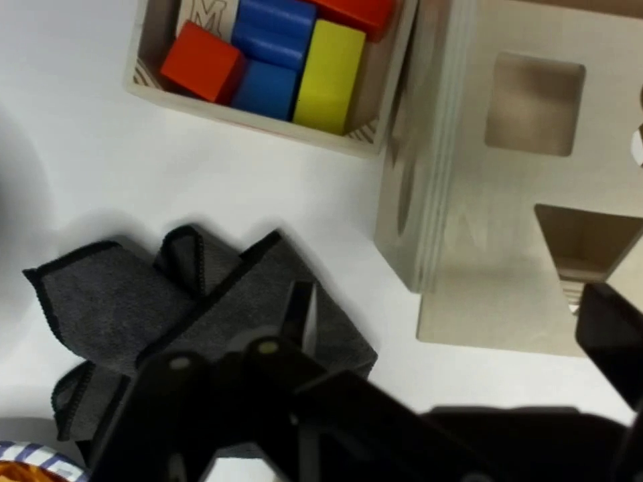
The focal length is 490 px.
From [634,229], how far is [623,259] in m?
0.021

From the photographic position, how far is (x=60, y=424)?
0.304 meters

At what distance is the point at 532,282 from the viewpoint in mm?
189

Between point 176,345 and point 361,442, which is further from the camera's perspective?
point 176,345

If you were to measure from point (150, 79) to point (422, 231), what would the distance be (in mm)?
161

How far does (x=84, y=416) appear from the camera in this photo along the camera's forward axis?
304 millimetres

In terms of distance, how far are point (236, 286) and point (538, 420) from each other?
0.738ft

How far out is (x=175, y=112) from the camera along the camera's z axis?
0.308 meters

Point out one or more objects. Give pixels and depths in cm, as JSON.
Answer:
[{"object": "orange-red cube", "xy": [201, 61], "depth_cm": 24.6}]

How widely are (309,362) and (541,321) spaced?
12.2cm

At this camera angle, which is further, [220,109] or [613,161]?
[220,109]

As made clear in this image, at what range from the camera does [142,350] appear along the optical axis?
286 millimetres

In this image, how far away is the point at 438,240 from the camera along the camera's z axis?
18.0 cm

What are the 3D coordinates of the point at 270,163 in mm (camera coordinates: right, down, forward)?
(-32, -49, 312)

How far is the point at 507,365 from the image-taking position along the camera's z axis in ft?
1.087

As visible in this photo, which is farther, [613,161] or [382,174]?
[382,174]

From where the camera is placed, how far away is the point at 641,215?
18.5 centimetres

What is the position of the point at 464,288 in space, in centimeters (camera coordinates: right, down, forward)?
(5.6, 1.8, 18.7)
